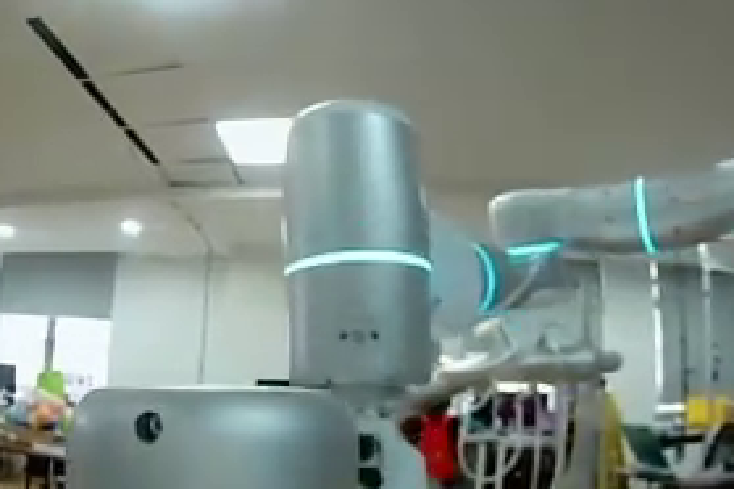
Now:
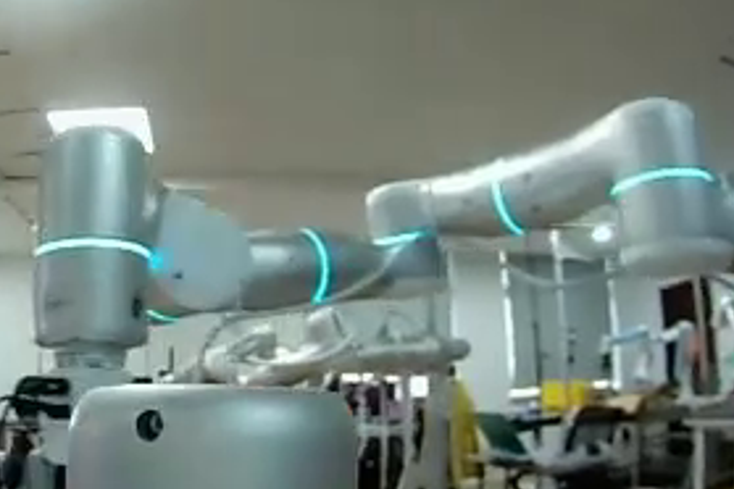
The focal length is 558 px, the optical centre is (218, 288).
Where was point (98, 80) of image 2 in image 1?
[264, 92]
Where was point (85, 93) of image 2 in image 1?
[252, 104]
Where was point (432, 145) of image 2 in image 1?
[586, 154]
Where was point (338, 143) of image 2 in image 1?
[496, 152]
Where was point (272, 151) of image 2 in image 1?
[433, 159]
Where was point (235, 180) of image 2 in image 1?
hidden
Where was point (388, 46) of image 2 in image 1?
[541, 57]
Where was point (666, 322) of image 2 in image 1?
out of view
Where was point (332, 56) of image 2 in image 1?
[489, 68]
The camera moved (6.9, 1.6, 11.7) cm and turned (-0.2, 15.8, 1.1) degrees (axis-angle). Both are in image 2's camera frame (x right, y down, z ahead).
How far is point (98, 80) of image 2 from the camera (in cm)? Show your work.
Same point in image 1: (264, 92)
Lens distortion: too large to triangulate
Depth by eye: about 278.5 cm
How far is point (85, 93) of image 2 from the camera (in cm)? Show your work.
Same point in image 1: (252, 104)
Lens distortion: too large to triangulate
Depth by eye: about 290.2 cm
